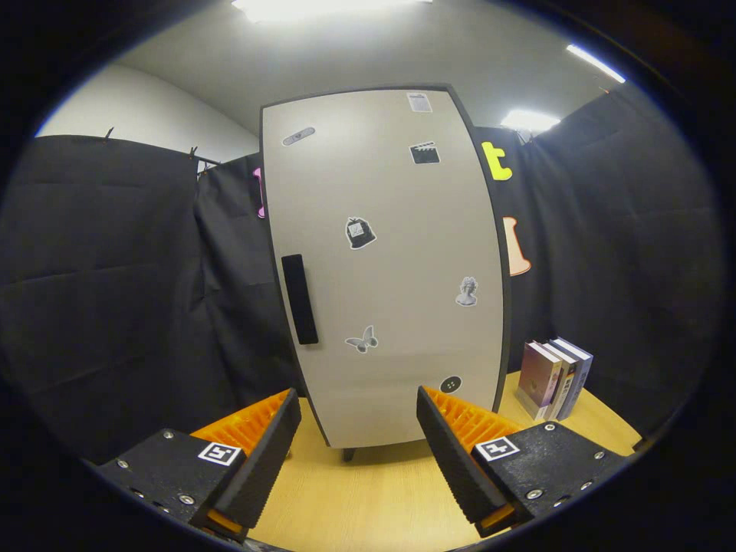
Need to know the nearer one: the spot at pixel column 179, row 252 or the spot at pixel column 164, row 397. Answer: the spot at pixel column 164, row 397
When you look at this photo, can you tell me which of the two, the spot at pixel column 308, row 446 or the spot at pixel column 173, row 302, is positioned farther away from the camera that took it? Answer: the spot at pixel column 173, row 302
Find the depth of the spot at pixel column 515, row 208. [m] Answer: ~0.925 meters
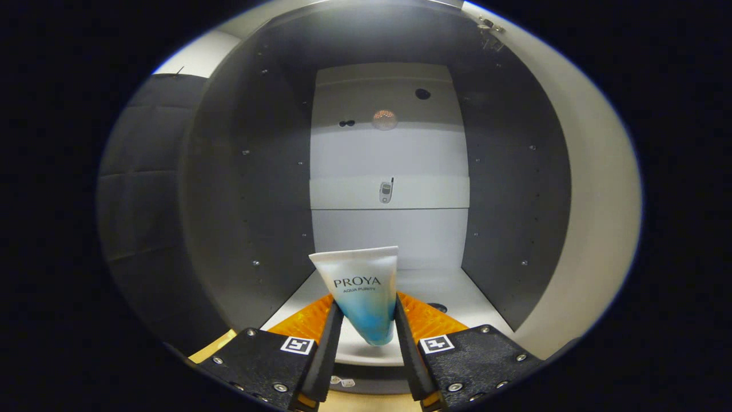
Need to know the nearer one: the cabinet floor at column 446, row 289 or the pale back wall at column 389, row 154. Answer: the cabinet floor
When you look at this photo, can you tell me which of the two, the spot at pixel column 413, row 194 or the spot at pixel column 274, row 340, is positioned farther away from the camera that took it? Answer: the spot at pixel column 413, row 194
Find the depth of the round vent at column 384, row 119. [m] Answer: ~0.359 meters
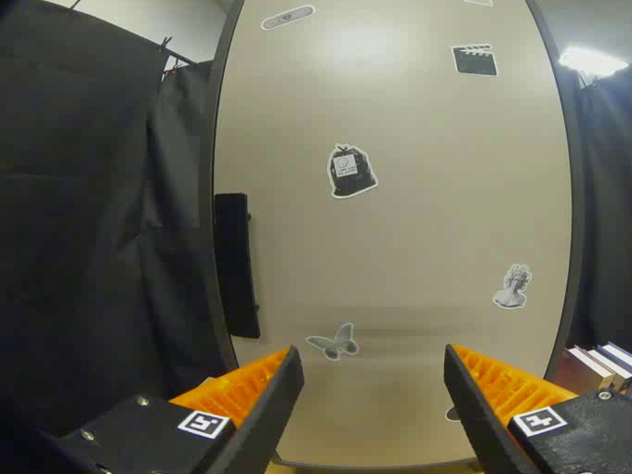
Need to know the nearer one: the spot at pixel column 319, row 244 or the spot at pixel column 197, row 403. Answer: the spot at pixel column 197, row 403
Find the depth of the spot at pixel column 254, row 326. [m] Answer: ~0.278 meters
